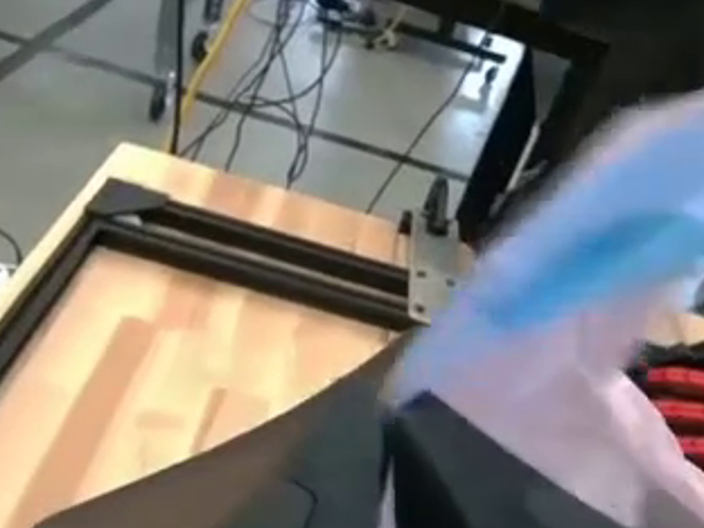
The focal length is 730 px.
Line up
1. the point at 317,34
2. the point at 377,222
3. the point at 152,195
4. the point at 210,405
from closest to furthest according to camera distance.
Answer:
the point at 210,405
the point at 152,195
the point at 377,222
the point at 317,34

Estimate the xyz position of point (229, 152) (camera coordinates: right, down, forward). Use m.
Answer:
(-0.397, -0.358, 2.361)

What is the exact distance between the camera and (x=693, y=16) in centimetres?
13.0

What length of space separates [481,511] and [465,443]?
0.015m

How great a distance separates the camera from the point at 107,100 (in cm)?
250.1

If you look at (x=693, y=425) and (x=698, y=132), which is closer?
(x=698, y=132)

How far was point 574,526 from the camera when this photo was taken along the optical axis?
0.208 feet

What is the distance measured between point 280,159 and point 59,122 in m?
0.712

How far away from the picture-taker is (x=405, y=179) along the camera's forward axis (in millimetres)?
2594

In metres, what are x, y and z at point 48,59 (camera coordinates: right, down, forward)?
(-1.097, -0.737, 2.624)

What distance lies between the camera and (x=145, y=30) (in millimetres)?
3052

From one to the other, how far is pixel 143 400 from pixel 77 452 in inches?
2.48

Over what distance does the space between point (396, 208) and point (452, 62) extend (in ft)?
5.125

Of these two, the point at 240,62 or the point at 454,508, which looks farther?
the point at 240,62

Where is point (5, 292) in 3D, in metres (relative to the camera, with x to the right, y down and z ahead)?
(-0.264, 0.022, 0.547)

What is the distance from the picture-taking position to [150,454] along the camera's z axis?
0.483 m

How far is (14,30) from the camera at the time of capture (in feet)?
8.897

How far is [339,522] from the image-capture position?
0.063 metres

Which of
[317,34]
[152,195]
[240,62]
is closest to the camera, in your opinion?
[152,195]

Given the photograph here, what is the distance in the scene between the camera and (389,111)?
3.017 meters

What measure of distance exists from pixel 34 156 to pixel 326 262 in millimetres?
1714

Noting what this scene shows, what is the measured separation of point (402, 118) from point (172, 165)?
231.2 centimetres
